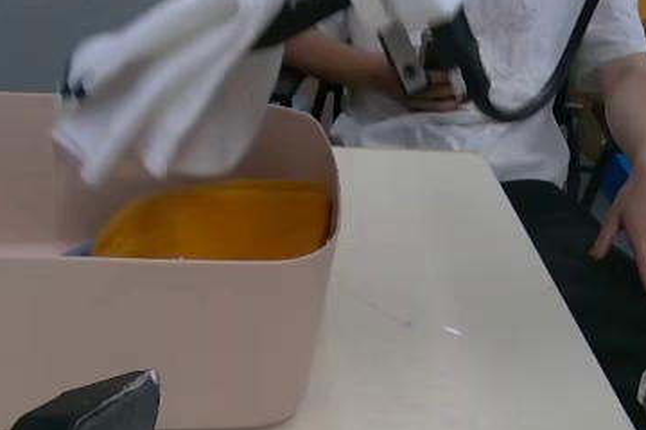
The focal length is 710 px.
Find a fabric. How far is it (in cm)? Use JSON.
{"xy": [169, 90], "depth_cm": 24.6}
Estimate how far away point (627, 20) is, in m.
0.950
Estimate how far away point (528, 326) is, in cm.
40.5
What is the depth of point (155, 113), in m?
0.253
